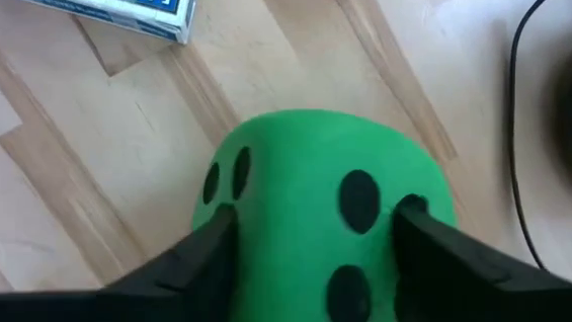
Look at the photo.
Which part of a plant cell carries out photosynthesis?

The chloroplast

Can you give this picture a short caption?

Gripper with a spotted green object

For this image, is the camera closer to the point @ <316, 200> or not, when compared with the point at <519, 210>? (yes/no)

Yes

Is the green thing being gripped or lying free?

Held between the gripper's fingers

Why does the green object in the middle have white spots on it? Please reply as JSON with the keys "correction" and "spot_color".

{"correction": "The spots on the green object are not white; they are black.", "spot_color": "black"}

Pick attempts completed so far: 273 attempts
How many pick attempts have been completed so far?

273 attempts

